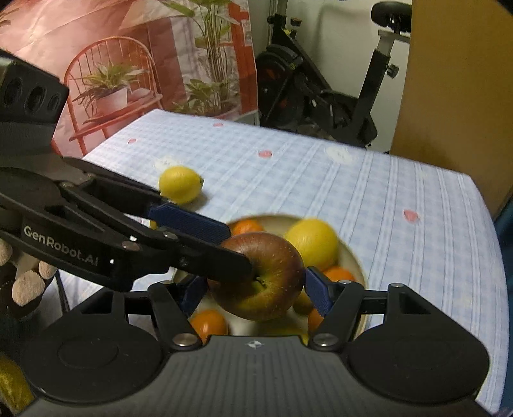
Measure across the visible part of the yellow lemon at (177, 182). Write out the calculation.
Physical size: about 6.0 cm
Opposite edges: (161, 173), (198, 194)
Size in the image = sqrt((198 - 161)^2 + (194 - 173)^2) = 43 px
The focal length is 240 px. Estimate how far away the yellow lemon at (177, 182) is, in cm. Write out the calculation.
Distance from the camera = focal length * physical size / size in the image = 240 * 6.0 / 43 = 33.5 cm
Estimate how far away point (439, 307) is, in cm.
19.4
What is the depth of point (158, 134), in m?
0.53
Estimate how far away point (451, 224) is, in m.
0.27
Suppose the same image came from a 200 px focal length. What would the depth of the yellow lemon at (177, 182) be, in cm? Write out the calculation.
Distance from the camera = focal length * physical size / size in the image = 200 * 6.0 / 43 = 27.9 cm
